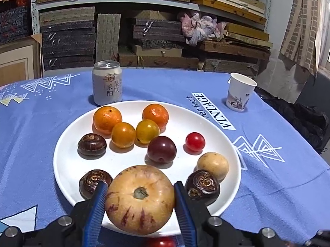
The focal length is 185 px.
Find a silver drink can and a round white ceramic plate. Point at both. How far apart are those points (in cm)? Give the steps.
Silver drink can: pixel (108, 82), depth ≈ 35.8 cm
Round white ceramic plate: pixel (70, 162), depth ≈ 24.0 cm
Gap in the image plane ≈ 15.1 cm
Depth gap = 35.8 − 24.0 = 11.8 cm
Distance = √(gap in the image plane² + depth gap²) = √(15.1² + 11.8²) = 19.2 cm
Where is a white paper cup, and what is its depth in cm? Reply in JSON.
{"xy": [239, 91], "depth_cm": 39.1}
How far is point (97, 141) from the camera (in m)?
0.258
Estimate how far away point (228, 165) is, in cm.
22.8
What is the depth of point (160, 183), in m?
0.111
